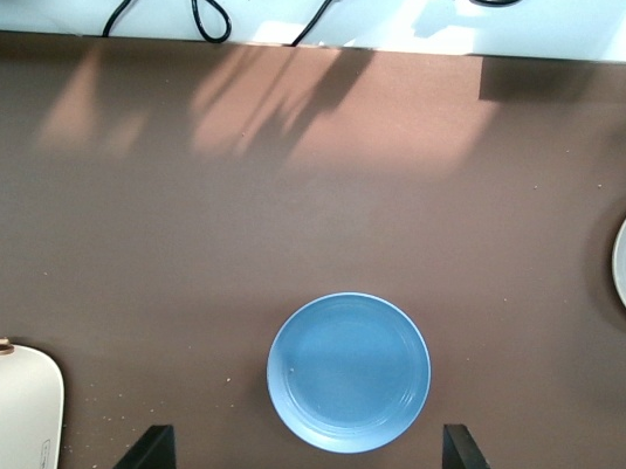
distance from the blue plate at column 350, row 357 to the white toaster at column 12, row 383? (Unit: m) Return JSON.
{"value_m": 0.367}
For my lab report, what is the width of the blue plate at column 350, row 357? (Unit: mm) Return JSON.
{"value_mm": 198}
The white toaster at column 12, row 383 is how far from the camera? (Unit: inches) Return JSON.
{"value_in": 18.3}
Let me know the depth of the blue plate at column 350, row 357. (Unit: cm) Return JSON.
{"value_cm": 56.7}
